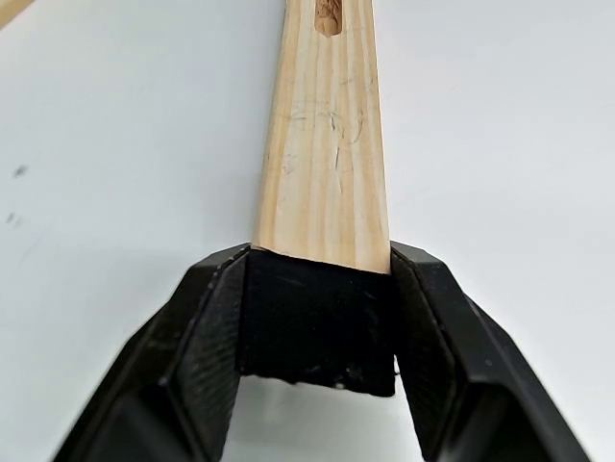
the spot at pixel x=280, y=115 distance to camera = 4.2 inches
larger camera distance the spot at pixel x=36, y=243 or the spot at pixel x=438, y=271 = the spot at pixel x=36, y=243
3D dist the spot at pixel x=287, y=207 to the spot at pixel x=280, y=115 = 1.5 inches
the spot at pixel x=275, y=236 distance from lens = 3.5 inches
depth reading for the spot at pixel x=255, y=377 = 3.6 inches
